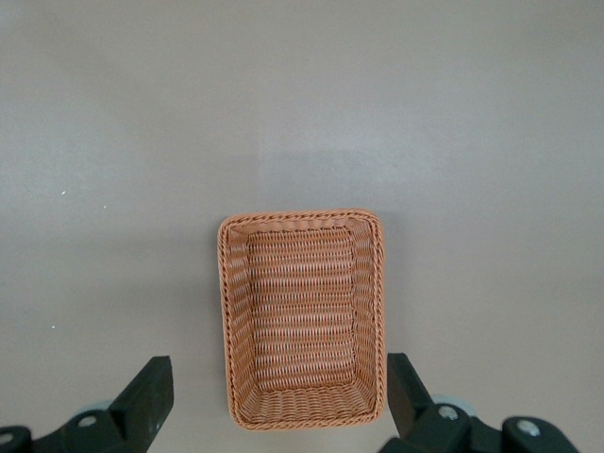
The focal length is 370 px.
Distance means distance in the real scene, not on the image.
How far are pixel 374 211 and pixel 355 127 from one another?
13.9 centimetres

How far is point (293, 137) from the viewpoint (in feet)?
1.921

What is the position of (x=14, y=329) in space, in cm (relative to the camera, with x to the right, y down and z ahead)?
(-48.5, 17.1, 60.6)

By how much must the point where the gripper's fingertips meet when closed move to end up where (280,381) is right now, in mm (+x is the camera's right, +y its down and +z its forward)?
(-29, 202, 456)

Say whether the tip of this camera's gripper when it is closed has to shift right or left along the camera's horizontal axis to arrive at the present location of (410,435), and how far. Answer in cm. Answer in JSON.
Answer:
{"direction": "right", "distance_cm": 3.8}

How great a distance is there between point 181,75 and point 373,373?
55.9 cm

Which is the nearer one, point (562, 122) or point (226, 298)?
point (226, 298)

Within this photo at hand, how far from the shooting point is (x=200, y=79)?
574 millimetres

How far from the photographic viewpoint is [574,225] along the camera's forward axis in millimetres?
604

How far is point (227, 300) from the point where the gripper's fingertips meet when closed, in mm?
405

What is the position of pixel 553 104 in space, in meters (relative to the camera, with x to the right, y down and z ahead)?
(0.403, -0.200, 0.585)

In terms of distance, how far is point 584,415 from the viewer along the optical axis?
0.636 m

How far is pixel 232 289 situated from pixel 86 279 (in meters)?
0.255

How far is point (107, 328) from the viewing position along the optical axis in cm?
60.9

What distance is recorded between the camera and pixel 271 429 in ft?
1.850

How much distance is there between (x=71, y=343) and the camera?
610 mm

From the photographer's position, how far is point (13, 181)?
58.5 cm

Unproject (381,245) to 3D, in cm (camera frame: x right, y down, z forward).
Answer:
(11.5, 2.7, 54.4)

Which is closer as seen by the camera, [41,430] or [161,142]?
[161,142]

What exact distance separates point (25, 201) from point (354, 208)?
0.536m

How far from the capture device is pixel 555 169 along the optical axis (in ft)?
1.952

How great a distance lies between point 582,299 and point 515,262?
0.135 meters

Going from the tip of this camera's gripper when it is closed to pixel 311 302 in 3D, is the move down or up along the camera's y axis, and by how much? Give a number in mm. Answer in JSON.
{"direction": "down", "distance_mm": 64}

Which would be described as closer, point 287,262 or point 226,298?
point 226,298

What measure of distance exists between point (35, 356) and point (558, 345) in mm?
892
